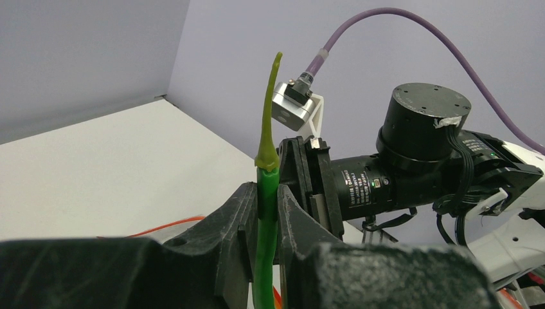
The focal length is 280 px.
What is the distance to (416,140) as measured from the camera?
0.699 ft

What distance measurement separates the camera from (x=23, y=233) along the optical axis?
0.402 metres

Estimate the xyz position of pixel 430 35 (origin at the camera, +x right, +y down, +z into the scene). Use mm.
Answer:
(314, -248, 561)

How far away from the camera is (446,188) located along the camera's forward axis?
250 mm

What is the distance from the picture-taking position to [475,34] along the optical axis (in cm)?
53.4

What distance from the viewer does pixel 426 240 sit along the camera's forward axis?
2.450 feet

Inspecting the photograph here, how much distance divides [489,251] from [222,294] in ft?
1.612

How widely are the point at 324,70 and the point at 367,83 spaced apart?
105 millimetres

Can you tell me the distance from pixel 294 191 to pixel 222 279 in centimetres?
16.6

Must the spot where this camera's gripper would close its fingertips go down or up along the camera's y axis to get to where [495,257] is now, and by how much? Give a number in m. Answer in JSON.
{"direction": "down", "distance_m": 0.128}

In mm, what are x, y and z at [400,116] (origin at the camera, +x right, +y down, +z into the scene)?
(95, -31, 211)

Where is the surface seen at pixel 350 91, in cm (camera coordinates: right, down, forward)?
(17.6, -15.8, 66.2)

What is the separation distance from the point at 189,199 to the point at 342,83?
1.431 feet

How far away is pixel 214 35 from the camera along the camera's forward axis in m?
0.739

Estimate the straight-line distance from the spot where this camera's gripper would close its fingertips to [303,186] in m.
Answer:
0.078

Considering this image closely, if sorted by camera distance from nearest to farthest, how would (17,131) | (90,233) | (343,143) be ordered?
(90,233) → (17,131) → (343,143)

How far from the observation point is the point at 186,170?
645 mm

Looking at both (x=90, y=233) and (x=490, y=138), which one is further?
(x=90, y=233)

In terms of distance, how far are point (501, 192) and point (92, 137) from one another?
694 millimetres

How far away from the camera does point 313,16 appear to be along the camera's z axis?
0.629 metres

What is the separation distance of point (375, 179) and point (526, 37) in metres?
0.523

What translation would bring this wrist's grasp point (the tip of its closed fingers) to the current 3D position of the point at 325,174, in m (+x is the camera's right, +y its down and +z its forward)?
(0.044, -0.003, 0.071)

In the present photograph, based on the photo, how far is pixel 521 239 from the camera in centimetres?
38.9

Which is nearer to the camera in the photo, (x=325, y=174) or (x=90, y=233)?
(x=325, y=174)

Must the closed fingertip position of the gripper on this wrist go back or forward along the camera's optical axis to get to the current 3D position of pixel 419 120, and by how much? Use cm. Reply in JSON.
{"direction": "forward", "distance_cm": 5.4}

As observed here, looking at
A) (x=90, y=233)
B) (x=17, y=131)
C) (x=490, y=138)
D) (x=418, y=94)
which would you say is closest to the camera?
(x=418, y=94)

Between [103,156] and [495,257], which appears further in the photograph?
[103,156]
